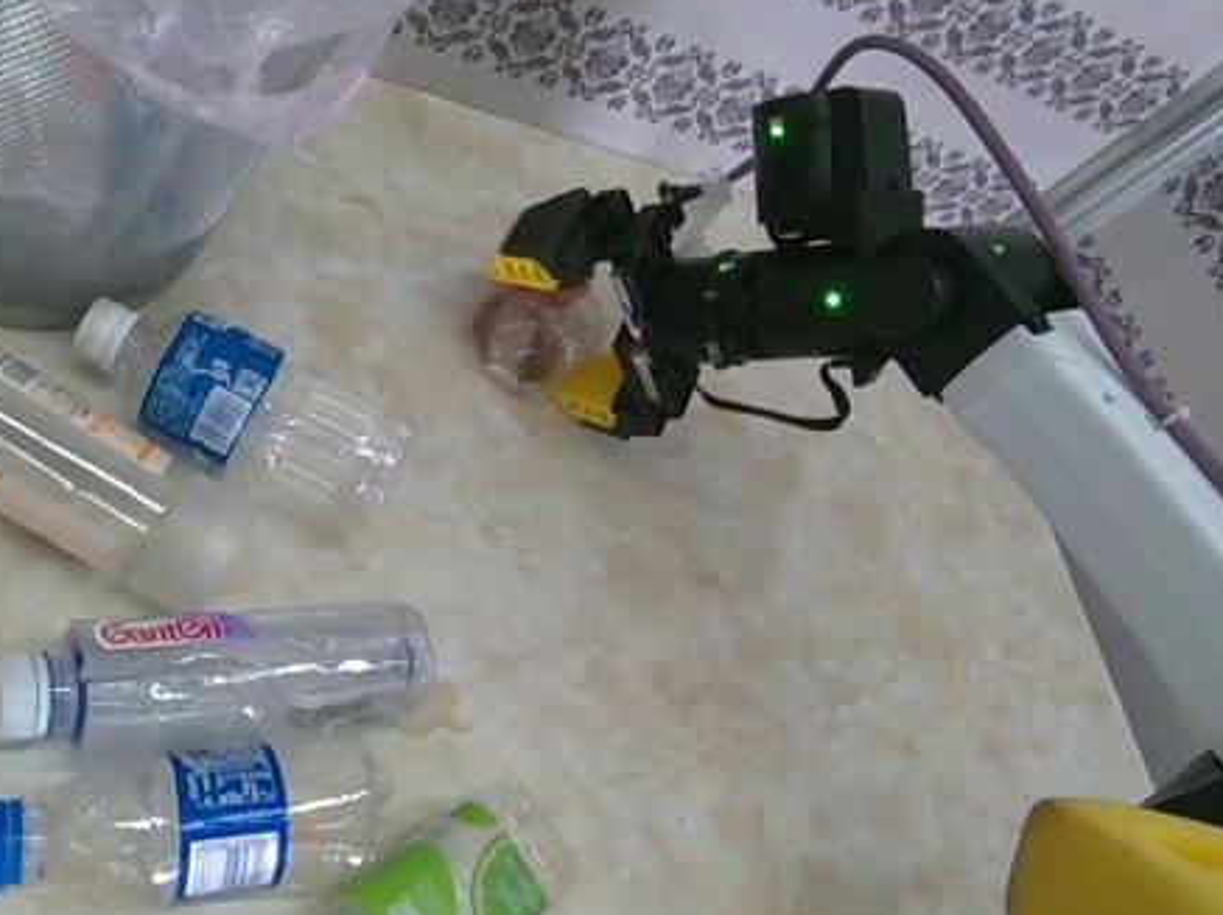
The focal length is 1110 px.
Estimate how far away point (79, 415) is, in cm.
45.5
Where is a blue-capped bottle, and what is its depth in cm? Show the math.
Pixel: (166, 829)
Endpoints: (166, 757), (188, 898)
Size in pixels = sqrt((188 - 166)**2 + (898 - 757)**2) = 143 px
Actual size ~ 5.1 cm
Depth = focal length * actual size / size in pixels = 1110 * 5.1 / 143 = 39.6 cm
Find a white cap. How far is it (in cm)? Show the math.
Pixel: (20, 675)
Endpoints: (20, 656), (24, 740)
Size in pixels = sqrt((24 - 20)**2 + (740 - 656)**2) = 84 px
Actual size ~ 3.1 cm
Depth = focal length * actual size / size in pixels = 1110 * 3.1 / 84 = 41.0 cm
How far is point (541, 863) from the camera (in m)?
0.463
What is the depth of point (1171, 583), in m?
0.420
